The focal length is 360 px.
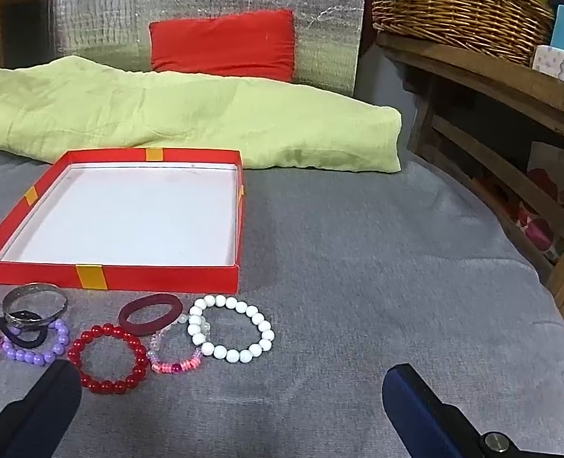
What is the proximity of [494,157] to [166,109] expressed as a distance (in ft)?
2.453

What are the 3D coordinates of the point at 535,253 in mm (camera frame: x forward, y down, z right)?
(636, 39, 547)

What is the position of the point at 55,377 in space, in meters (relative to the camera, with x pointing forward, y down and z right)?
(0.079, 0.040, -0.061)

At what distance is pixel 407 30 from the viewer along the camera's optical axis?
0.666 m

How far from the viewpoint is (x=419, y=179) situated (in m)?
0.578

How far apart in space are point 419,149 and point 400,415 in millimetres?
1191

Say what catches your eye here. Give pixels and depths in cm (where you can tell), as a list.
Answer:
- silver bangle (36, 303)
- dark red ring (148, 306)
- shallow red box (46, 264)
- red cushion (224, 42): 90.5 cm
- light green blanket (153, 119): 51.7 cm
- wicker basket (460, 1): 55.3 cm

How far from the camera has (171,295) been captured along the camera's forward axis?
0.939 feet

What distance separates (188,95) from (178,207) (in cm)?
24.8

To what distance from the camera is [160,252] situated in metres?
0.337

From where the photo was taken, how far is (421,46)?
2.286 ft

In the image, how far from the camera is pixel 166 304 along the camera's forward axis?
0.287 m

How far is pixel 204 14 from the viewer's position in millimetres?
929

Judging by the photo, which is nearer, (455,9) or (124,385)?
(124,385)

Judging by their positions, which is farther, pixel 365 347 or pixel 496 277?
pixel 496 277

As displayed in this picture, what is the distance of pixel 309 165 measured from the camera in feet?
1.828

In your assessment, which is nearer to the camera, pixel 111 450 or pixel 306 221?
pixel 111 450

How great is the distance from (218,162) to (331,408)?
0.380 m
